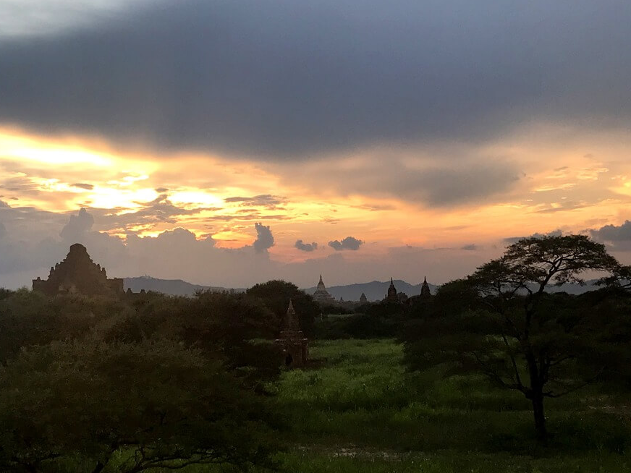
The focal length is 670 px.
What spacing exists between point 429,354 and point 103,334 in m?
12.4

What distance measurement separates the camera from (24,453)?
1338 cm

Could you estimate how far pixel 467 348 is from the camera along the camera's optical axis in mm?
25356

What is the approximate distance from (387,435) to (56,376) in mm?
16734

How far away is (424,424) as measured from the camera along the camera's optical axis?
2799cm

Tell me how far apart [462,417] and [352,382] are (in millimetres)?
10628

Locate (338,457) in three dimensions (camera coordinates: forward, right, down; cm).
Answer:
(2260, 77, 746)

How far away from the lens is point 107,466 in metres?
21.5

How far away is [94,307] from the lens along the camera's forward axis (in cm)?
4241

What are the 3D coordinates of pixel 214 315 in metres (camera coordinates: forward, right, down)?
(33.31, -5.00, 3.93)

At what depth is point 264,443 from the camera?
47.3ft

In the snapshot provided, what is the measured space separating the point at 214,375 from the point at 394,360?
35.2 meters

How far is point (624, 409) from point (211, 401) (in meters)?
21.1

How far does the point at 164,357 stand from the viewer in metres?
14.2

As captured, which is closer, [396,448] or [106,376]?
[106,376]

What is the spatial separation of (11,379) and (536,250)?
59.7 feet

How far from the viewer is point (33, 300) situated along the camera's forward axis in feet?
154

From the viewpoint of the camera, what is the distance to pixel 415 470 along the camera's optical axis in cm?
2046

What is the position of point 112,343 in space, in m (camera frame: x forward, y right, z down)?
(15.67, -4.72, 2.51)

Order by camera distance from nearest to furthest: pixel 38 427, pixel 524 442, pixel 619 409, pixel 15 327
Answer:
pixel 38 427 → pixel 524 442 → pixel 619 409 → pixel 15 327

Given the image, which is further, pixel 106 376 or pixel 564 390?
pixel 564 390

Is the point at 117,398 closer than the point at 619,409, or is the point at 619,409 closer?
the point at 117,398

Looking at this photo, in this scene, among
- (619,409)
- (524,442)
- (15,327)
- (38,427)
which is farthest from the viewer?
(15,327)
